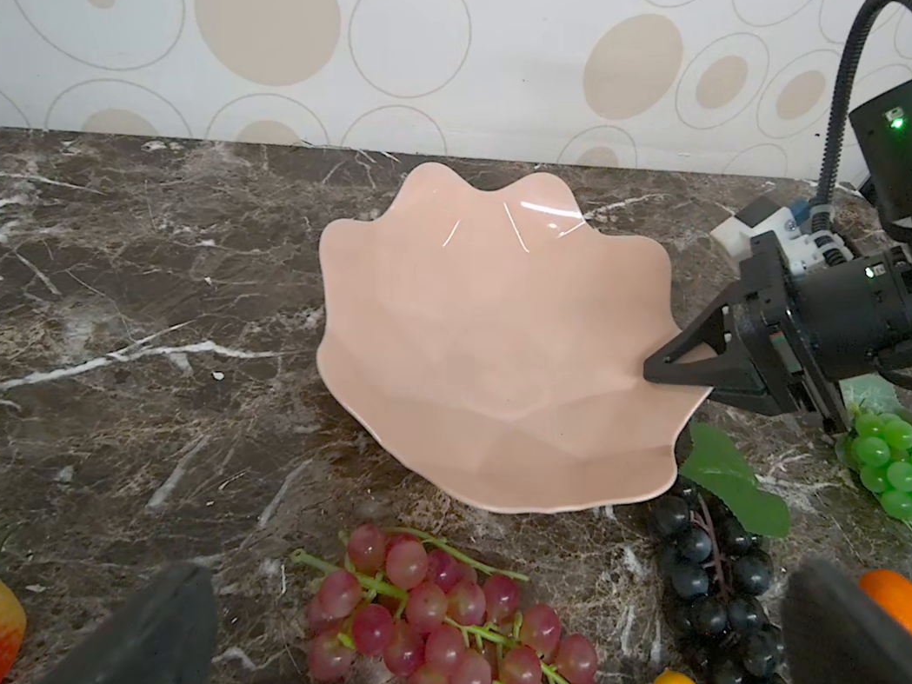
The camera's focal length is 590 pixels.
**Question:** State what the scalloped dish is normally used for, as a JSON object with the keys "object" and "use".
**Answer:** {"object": "scalloped dish", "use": "holding or serving food such as fruit"}

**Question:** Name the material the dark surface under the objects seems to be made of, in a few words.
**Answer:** Marble or marble-look stone

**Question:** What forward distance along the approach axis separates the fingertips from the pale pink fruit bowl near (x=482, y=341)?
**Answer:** approx. 0.281 m

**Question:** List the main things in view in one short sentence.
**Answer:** A pink scalloped dish, red, black and green grapes, parts of other fruit, and a black robot gripper are on a dark marbled surface.

